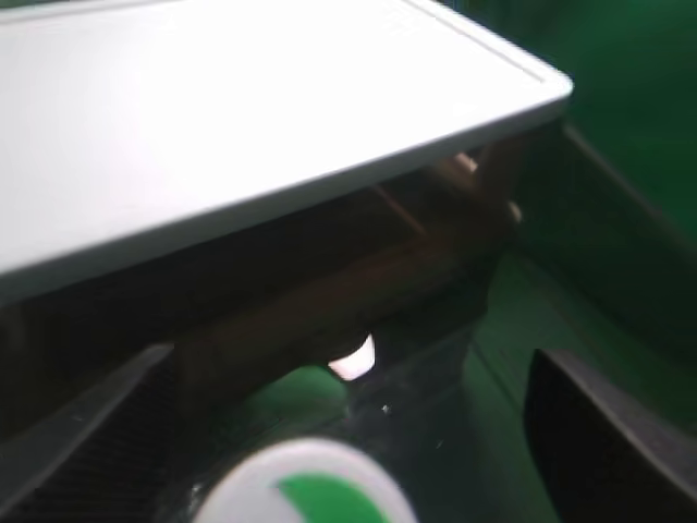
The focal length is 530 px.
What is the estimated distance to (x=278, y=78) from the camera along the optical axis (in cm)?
31.3

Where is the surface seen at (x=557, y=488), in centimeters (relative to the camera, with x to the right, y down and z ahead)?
(3.2, 3.8, 8.4)

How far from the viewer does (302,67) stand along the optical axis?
1.074 ft

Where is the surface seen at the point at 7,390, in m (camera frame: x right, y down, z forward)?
(-0.173, 0.075, 0.274)

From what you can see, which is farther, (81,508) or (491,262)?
(491,262)

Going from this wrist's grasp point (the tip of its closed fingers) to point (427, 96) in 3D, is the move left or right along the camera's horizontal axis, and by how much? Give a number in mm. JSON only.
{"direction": "right", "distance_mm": 44}

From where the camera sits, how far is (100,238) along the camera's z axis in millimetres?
214

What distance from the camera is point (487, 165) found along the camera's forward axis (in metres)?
0.38

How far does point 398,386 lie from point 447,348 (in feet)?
0.18

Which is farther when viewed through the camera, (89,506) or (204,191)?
(204,191)

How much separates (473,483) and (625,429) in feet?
1.04

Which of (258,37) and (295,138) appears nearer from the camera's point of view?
(295,138)

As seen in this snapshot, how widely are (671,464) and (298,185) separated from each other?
196 mm

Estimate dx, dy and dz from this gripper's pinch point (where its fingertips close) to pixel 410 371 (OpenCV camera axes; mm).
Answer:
(45, 65, 288)

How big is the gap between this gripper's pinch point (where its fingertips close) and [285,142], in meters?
0.17

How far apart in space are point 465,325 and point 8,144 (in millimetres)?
343

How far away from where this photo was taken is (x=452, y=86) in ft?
1.06

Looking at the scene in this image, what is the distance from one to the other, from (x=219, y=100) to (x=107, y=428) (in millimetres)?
236

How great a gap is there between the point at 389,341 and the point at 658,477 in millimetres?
330

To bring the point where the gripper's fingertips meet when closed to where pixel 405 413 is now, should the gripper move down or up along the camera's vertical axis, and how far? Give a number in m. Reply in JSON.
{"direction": "down", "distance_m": 0.093}

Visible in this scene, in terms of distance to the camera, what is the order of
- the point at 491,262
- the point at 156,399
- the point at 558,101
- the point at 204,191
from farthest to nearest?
the point at 491,262 → the point at 558,101 → the point at 204,191 → the point at 156,399

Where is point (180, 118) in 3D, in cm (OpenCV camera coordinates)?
(-8.5, -6.4, 27.4)

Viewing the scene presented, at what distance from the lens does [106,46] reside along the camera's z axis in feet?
1.06

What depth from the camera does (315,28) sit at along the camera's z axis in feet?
1.22

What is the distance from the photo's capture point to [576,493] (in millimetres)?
77

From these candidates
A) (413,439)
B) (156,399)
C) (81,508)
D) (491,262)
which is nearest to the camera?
(81,508)

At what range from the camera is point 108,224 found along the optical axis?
0.713 feet
